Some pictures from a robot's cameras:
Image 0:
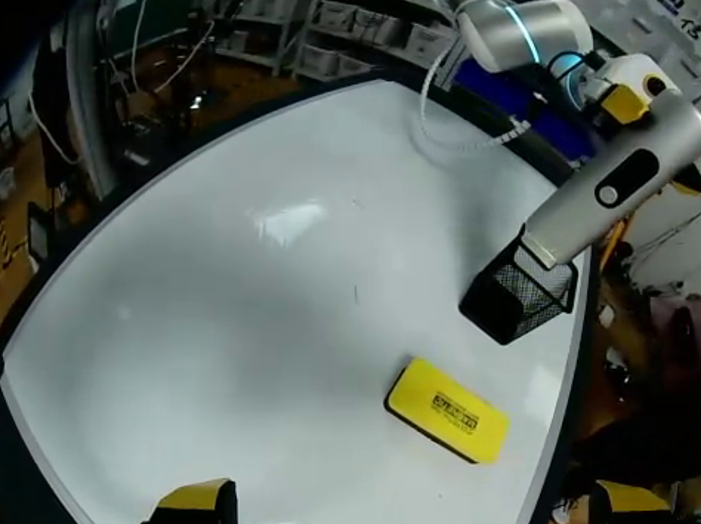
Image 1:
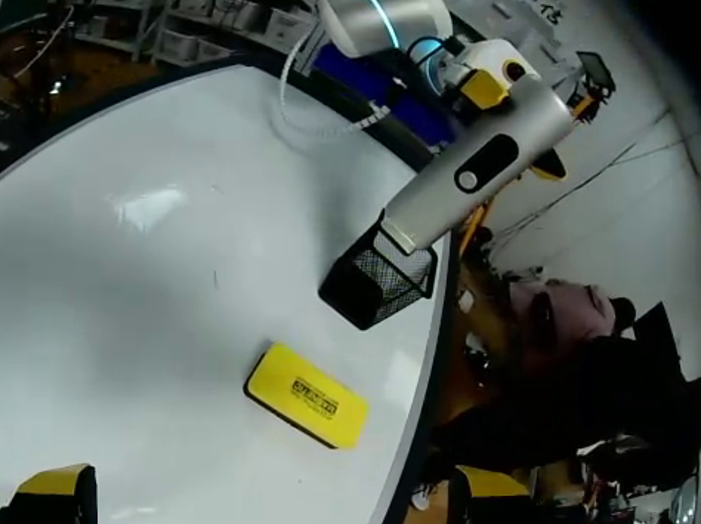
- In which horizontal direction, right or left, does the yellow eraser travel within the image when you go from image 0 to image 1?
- left
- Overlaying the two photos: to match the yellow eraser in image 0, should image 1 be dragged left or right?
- right
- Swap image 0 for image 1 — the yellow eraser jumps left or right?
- left
